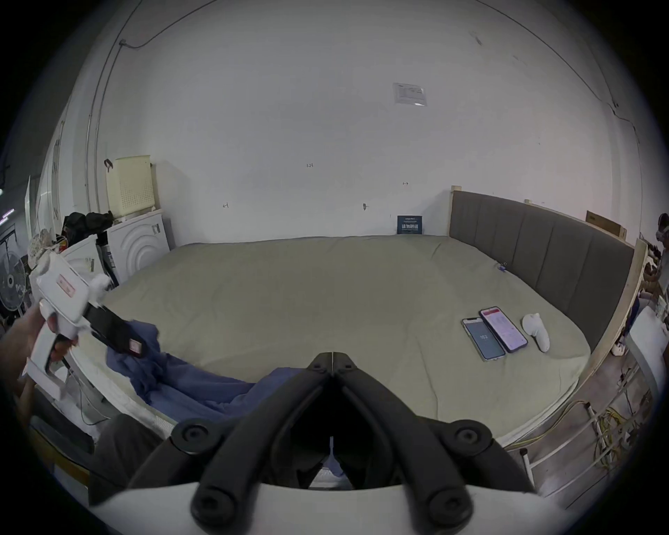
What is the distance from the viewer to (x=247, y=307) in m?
0.547

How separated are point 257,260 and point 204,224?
0.797 meters

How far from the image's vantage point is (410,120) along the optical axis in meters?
0.978

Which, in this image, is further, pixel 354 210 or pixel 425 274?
pixel 354 210

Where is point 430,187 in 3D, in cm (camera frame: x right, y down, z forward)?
(63.7, -53.5, 114.8)

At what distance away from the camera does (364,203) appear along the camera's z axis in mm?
1216

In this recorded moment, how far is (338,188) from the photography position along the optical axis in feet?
3.882

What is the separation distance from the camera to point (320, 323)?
483mm

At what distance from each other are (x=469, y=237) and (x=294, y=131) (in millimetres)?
1207

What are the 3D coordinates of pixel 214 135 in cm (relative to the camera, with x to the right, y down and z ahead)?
(-84.9, -93.4, 102.4)

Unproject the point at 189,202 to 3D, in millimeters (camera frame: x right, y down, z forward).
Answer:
(-1131, -507, 1224)

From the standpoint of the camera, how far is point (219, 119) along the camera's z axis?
0.975 m

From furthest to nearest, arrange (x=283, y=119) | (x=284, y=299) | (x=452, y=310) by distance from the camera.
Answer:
(x=283, y=119) > (x=284, y=299) > (x=452, y=310)

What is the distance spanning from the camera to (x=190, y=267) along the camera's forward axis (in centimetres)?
84.3

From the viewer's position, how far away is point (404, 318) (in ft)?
1.576

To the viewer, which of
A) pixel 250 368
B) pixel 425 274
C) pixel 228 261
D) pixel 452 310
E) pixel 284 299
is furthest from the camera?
pixel 228 261

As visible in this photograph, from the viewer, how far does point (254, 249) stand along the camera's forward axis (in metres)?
1.071

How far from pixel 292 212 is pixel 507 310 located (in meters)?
1.241

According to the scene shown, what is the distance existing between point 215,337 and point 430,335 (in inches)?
20.75

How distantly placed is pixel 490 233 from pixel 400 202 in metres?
0.621

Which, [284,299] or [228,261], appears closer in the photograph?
[284,299]

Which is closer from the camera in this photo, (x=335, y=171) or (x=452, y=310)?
(x=452, y=310)

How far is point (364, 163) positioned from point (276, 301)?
0.991m
